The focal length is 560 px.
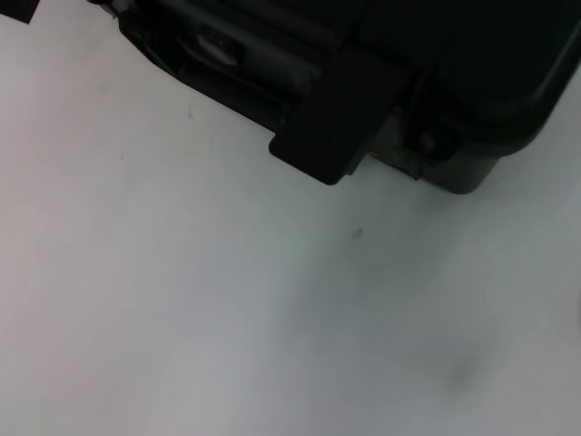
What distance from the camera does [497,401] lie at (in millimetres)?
270

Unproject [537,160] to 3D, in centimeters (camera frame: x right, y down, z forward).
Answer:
(12.9, -2.6, 27.9)

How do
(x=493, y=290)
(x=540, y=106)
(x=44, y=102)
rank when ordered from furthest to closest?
(x=44, y=102) → (x=493, y=290) → (x=540, y=106)

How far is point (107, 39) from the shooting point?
313 millimetres

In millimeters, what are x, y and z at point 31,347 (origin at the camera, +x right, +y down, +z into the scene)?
(-128, 70, 297)

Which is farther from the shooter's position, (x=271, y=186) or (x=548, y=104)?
(x=271, y=186)

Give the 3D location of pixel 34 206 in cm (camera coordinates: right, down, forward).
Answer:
(-13.0, -0.3, 30.6)

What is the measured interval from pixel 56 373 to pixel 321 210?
0.161 m

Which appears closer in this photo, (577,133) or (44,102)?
(577,133)

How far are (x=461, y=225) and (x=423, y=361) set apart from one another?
0.225ft

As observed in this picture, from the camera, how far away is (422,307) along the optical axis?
10.92 inches

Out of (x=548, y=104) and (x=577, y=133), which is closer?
(x=548, y=104)

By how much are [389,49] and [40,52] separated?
0.220 metres

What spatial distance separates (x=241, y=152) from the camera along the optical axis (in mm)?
296

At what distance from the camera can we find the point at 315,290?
28.3 centimetres

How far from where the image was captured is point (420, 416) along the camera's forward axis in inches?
10.72

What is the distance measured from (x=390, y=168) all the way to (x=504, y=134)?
0.337ft

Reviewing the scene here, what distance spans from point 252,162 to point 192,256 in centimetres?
5.8

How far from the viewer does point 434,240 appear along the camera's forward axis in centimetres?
28.0

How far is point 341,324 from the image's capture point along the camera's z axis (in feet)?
0.919

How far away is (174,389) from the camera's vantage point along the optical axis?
286mm

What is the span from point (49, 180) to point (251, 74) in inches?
4.96

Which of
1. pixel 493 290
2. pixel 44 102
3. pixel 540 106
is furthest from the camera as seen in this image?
pixel 44 102
